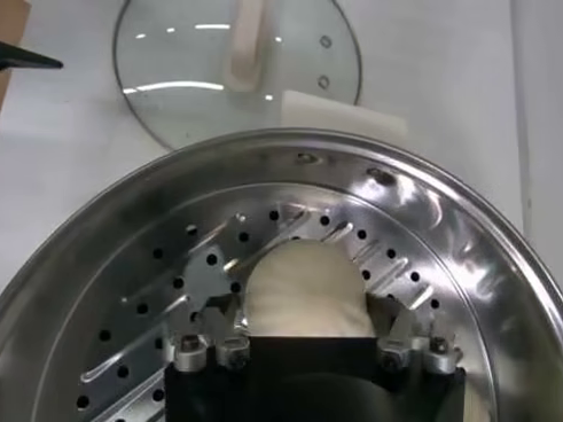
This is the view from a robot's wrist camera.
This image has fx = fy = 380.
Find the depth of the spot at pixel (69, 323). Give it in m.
0.230 m
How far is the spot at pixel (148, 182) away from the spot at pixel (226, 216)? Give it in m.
0.056 m
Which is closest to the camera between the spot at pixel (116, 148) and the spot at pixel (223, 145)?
The spot at pixel (223, 145)
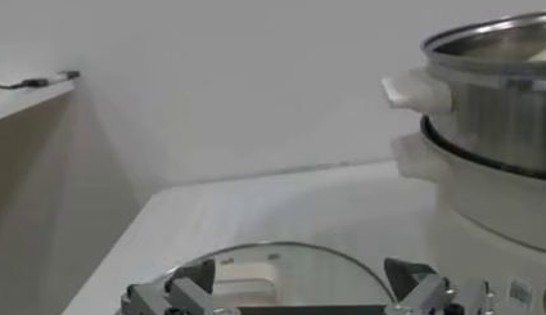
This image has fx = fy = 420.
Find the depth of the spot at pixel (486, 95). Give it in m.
0.280 m
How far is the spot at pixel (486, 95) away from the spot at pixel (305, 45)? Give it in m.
0.400 m
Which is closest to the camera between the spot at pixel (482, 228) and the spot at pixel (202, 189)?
The spot at pixel (482, 228)
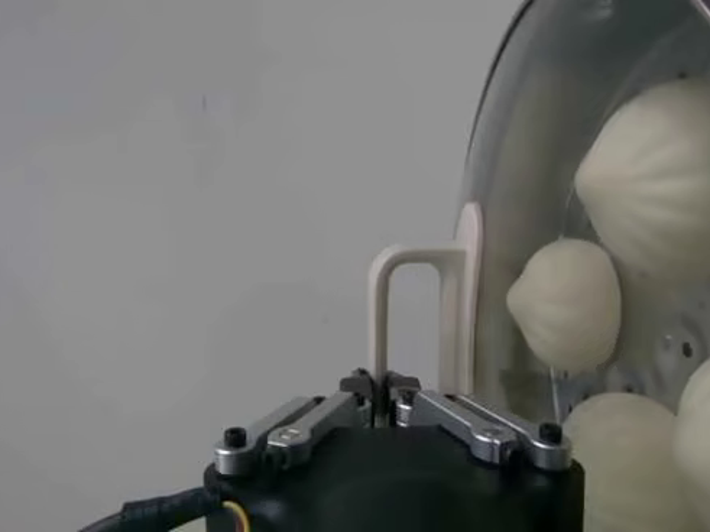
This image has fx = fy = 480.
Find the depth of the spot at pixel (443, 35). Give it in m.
0.474 m
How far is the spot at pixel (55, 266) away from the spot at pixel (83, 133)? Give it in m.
0.148 m
